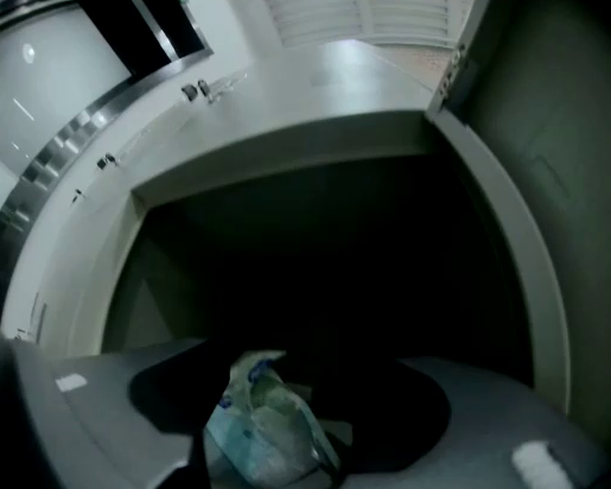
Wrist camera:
The estimated depth of pixel (394, 146) from the camera is 9.2 cm.
The camera is separated from pixel (144, 119) by 55.5 cm.
The range from the camera to pixel (320, 87) is 10.8 cm.
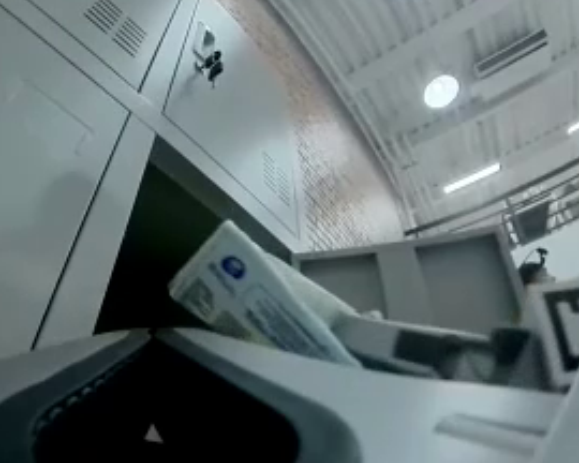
The estimated depth of pixel (161, 213) from the camera is 31.9 cm.
The camera is separated from pixel (16, 269) by 12.1 cm.
The range from the camera to pixel (9, 31) is 13.1 cm.
